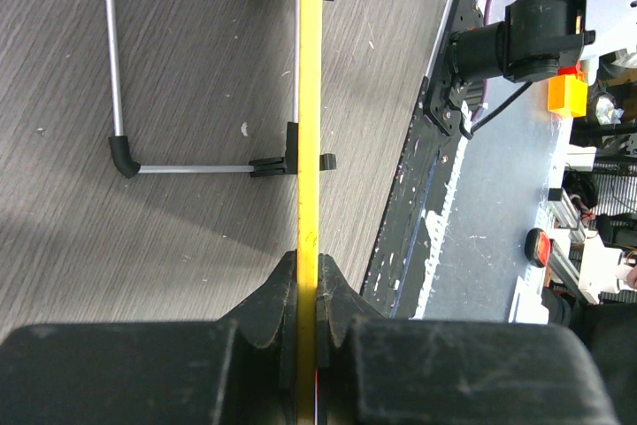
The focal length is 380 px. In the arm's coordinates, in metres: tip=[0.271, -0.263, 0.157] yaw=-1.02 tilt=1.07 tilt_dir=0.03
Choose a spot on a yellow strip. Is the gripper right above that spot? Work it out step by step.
Yellow strip: pixel (313, 34)
Where the gripper would land: (165, 240)
Offset right in the picture ~ -0.029 m (measured in the arm's xy plane; from this camera angle, the point appears right of the landing spot)
Offset up in the picture ~ 0.065 m
Picture right, in the arm's axes = (cos(yaw), sin(yaw)) = (cos(-1.02), sin(-1.02)) = (0.523, -0.852)
Picture up, in the arm's axes = (-sin(yaw), cos(yaw)) = (0.852, 0.523)
Move = offset right * picture right + offset up * picture up = -0.029 * (0.523, -0.852) + 0.065 * (0.852, 0.523) = (0.040, 0.059) m
New position = tip + move = (0.271, -0.263) + (0.040, 0.059) = (0.311, -0.204) m
Length of the move = sqrt(0.040**2 + 0.059**2) = 0.071 m
Lined up (within 0.02 m)? 0.071 >= 0.02, so no
